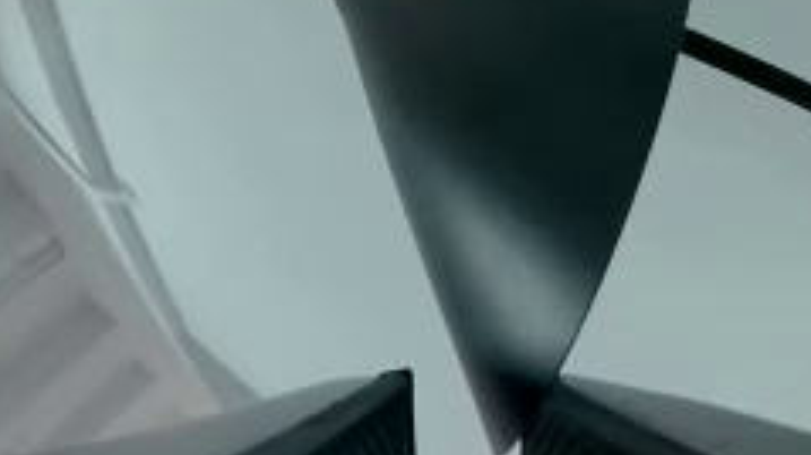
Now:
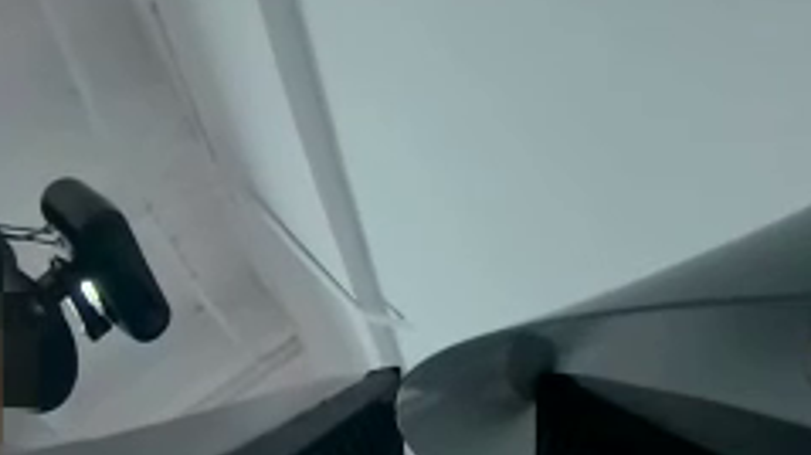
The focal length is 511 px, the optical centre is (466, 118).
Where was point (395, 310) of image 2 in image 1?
[127, 188]
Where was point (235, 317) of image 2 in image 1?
out of view
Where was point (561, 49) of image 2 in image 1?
out of view
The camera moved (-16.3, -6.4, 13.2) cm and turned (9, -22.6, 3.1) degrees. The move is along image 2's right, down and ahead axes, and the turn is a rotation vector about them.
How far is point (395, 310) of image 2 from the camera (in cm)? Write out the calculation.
Match in image 1: (127, 188)
Lens distortion: too large to triangulate
Estimated depth ≈ 119.5 cm
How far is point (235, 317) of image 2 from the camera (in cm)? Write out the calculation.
Match in image 1: out of view, so can't triangulate
Estimated depth ≈ 233.7 cm
